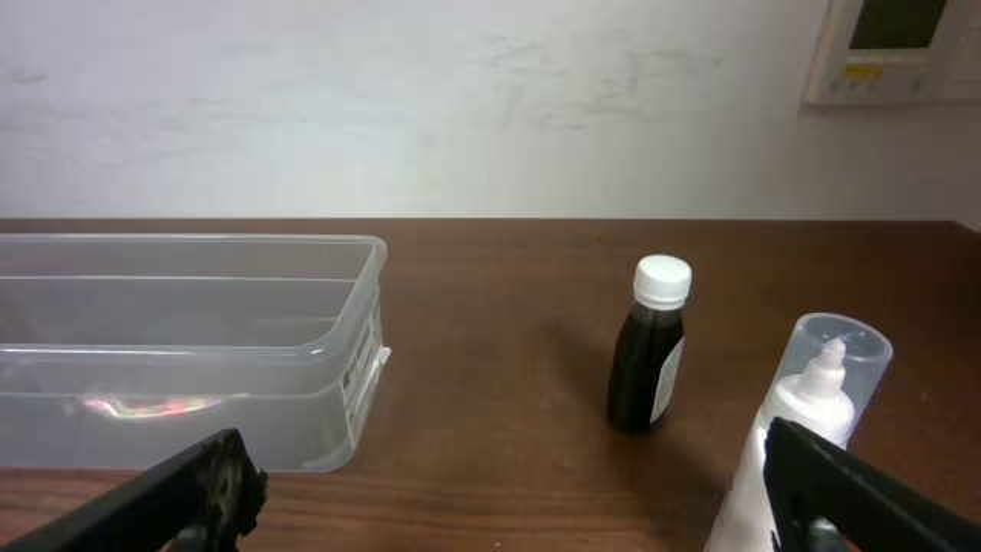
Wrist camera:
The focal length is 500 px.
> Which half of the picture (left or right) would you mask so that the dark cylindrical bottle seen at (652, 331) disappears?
right
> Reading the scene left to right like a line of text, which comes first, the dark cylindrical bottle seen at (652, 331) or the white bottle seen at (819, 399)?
the dark cylindrical bottle
